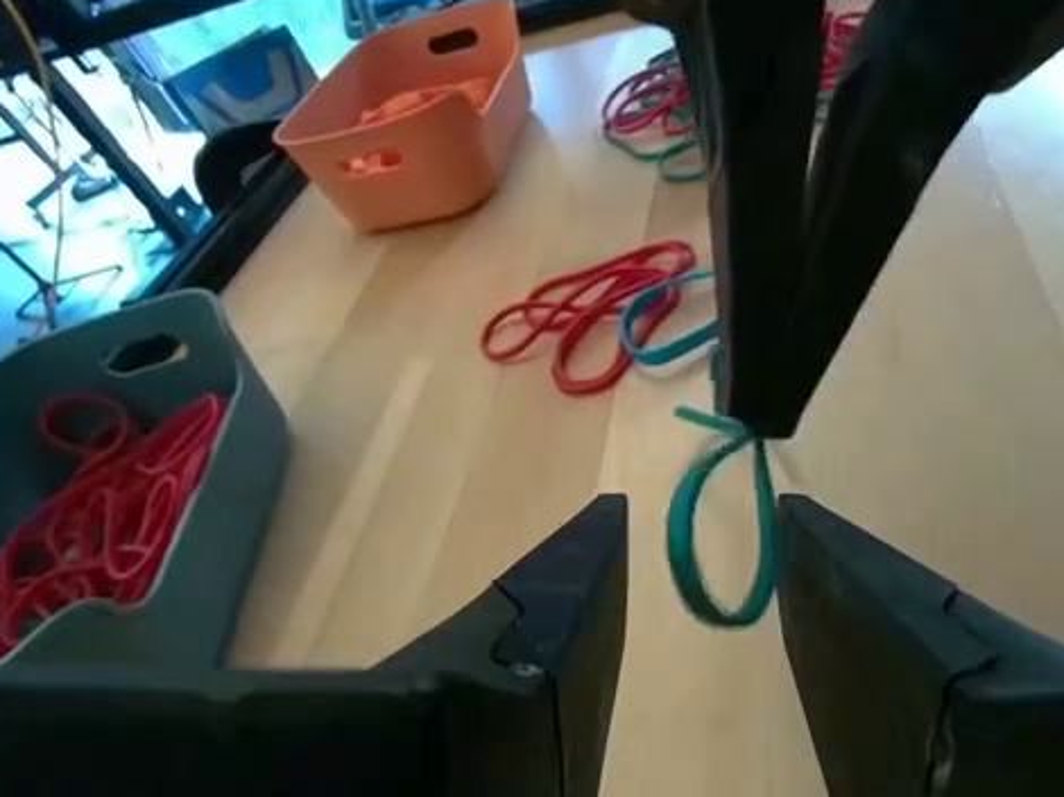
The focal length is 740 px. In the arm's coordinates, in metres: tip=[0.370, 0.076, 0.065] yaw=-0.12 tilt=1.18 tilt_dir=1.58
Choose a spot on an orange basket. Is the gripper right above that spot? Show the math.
Orange basket: pixel (399, 118)
Going straight down, the gripper lands at: (787, 728)
Gap right in the picture ~ -0.130 m
Gap up in the picture ~ 0.262 m
Picture right, in the arm's axes = (cos(yaw), sin(yaw)) = (cos(-0.12), sin(-0.12)) = (0.993, -0.120)
Picture up, in the arm's axes = (-sin(yaw), cos(yaw)) = (0.120, 0.993)
Move = gap right * picture right + gap up * picture up = -0.130 * (0.993, -0.120) + 0.262 * (0.120, 0.993) = (-0.098, 0.276) m
New position = tip + move = (0.370, 0.076) + (-0.098, 0.276) = (0.272, 0.352) m
Distance to move = sqrt((-0.098)**2 + 0.276**2) = 0.293 m
Lined up (within 0.02 m)? 0.293 >= 0.02, so no
